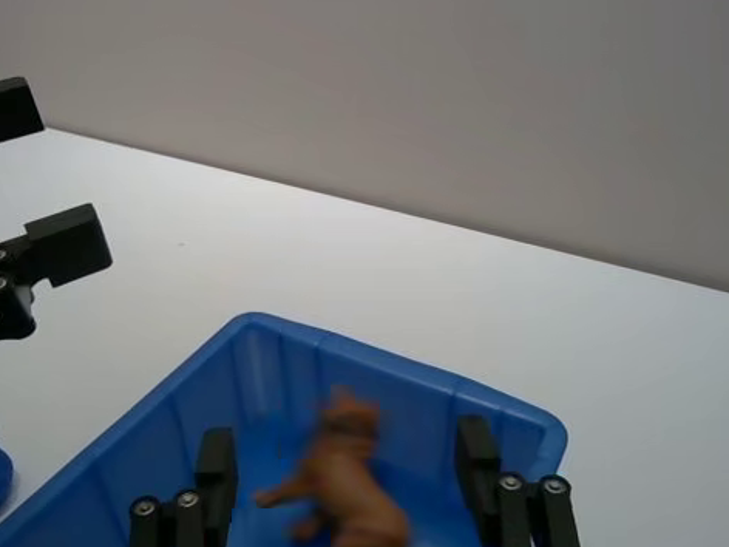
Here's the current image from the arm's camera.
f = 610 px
Prompt: Looking at this photo, what's the depth of the spot at pixel column 468, row 125?
Response: About 0.511m.

Prompt: Is the spot at pixel column 507, row 278 further back in the scene than the reddish-brown doll at column 346, row 499? Answer yes or no.
Response: Yes.

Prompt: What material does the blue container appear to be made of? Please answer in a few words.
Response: It appears to be plastic.

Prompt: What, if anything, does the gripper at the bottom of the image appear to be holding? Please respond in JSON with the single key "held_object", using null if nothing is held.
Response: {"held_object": null}

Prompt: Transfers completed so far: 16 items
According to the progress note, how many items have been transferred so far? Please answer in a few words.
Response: 16 items

Prompt: Which is the more distant of the spot at pixel column 332, row 155 and the spot at pixel column 107, row 410?
Response: The spot at pixel column 332, row 155.

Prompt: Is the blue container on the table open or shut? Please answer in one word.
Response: Open

